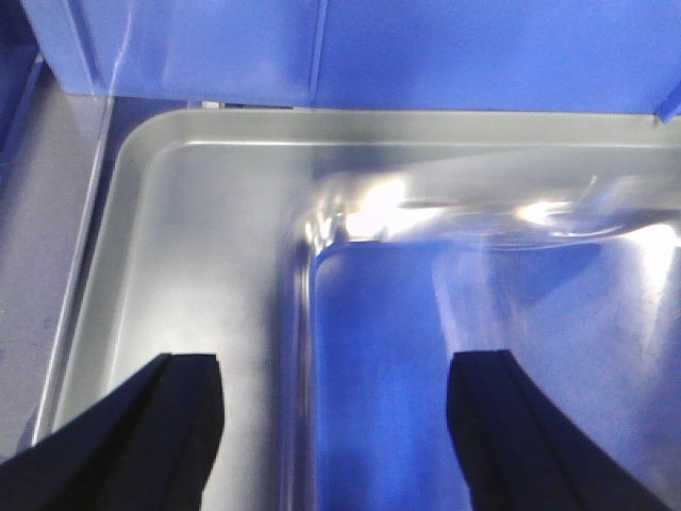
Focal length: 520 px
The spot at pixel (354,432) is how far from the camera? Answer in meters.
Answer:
0.204
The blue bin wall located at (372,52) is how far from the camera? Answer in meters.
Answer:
0.244
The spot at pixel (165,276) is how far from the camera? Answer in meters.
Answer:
0.227
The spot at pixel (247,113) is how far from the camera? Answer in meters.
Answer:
0.263
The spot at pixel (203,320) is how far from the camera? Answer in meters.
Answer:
0.219
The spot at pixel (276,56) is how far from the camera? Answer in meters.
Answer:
0.247
